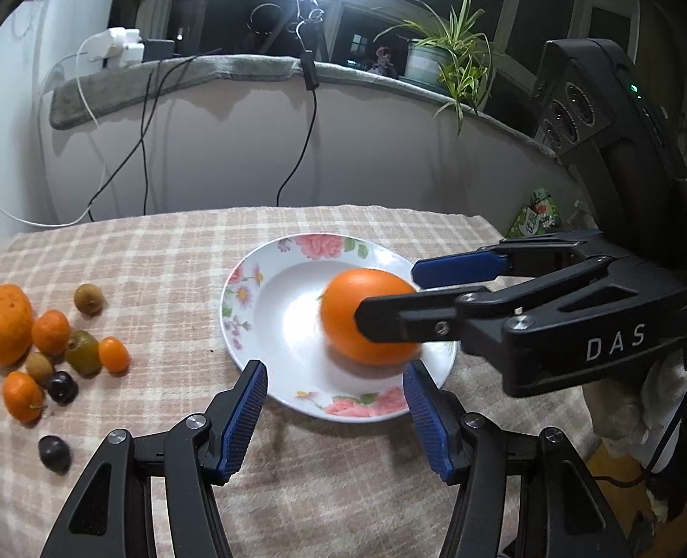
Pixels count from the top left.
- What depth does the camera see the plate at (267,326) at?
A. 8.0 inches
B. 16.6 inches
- A. 8.0 inches
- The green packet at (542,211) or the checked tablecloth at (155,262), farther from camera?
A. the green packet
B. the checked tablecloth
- A. the green packet
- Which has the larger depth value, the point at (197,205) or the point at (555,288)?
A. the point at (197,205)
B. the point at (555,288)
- A. the point at (197,205)
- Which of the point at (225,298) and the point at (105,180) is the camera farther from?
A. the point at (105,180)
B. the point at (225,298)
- A. the point at (105,180)
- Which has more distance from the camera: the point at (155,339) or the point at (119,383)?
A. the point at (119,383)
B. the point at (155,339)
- B. the point at (155,339)
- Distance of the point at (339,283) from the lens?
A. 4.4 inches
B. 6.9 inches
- B. 6.9 inches
